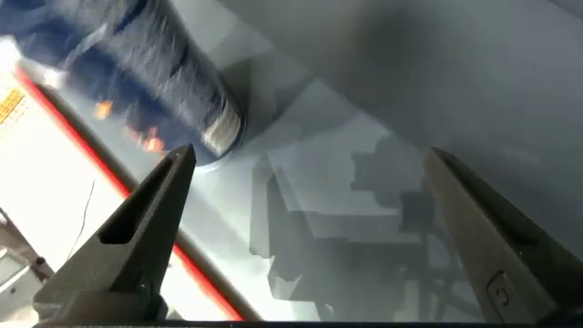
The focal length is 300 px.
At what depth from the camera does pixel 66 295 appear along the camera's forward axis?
62mm

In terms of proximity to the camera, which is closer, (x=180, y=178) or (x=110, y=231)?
(x=110, y=231)

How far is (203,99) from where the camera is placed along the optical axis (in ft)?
0.52

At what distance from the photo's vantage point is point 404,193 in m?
0.19

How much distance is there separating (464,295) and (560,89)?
0.16m

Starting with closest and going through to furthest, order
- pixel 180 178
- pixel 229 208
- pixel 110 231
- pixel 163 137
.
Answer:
pixel 110 231
pixel 180 178
pixel 163 137
pixel 229 208

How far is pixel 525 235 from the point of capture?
0.264ft

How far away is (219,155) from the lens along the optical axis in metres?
0.20

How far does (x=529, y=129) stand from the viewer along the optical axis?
19.6cm

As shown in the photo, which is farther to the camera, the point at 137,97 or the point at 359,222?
the point at 359,222

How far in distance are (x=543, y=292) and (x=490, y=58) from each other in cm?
20.2

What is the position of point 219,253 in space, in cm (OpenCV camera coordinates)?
(-4.7, 6.0, 19.7)

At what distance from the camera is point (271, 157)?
0.677ft

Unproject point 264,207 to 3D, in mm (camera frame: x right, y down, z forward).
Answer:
(-17, 29, 198)

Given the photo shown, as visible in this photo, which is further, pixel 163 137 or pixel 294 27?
pixel 294 27

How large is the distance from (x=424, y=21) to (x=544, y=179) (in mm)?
138

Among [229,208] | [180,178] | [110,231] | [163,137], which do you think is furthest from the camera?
[229,208]

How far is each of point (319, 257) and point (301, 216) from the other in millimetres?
27

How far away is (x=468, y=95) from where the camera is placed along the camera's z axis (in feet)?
0.68

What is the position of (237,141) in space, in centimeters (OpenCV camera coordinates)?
(-3.7, -1.5, 21.0)

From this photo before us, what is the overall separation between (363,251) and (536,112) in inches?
5.95

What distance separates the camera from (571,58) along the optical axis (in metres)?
0.21
